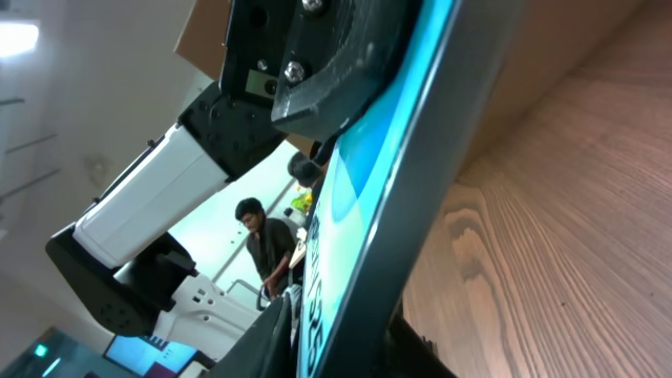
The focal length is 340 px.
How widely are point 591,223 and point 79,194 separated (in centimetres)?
345.1

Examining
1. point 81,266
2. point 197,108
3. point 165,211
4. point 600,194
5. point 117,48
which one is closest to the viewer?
point 197,108

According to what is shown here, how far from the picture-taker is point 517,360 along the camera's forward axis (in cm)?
39.1

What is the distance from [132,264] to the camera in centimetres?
33.7

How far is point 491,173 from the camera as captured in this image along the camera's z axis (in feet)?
2.280

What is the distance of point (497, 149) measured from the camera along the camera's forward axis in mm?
741

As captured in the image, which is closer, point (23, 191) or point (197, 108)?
point (197, 108)

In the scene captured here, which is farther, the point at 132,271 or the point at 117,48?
the point at 117,48

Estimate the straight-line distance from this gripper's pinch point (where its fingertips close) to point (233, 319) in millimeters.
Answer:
304

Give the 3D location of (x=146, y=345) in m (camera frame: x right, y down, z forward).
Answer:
(-0.835, 0.708, 1.513)

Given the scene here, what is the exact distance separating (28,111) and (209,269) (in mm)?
1809

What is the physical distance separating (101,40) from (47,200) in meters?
1.452

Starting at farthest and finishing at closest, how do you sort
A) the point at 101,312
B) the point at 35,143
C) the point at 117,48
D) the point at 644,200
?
the point at 35,143, the point at 117,48, the point at 644,200, the point at 101,312

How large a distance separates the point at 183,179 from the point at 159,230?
0.208 feet

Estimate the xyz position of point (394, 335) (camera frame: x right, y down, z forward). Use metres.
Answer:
(0.012, 0.030, 0.069)

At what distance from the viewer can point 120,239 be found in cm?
30.4

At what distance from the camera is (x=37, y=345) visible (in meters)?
3.114

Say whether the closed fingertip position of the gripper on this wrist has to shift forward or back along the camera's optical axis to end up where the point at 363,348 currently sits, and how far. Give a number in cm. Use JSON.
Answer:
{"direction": "back", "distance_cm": 3.7}

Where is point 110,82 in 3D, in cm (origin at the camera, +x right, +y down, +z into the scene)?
(-167.9, -79.9, 255.2)

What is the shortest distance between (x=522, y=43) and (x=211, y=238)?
287.0cm

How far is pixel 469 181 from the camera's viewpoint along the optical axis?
0.757 metres

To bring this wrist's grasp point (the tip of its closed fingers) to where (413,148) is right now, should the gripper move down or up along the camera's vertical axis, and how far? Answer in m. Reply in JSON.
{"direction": "up", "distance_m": 0.041}

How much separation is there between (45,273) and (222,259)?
62.72 inches

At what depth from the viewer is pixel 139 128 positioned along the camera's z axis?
265.1 cm

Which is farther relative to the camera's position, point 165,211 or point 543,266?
point 543,266

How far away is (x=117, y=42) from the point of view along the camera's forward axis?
8.077 ft

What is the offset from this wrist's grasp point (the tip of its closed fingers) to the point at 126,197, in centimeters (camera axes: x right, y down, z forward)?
(-17.4, -2.7, 19.0)
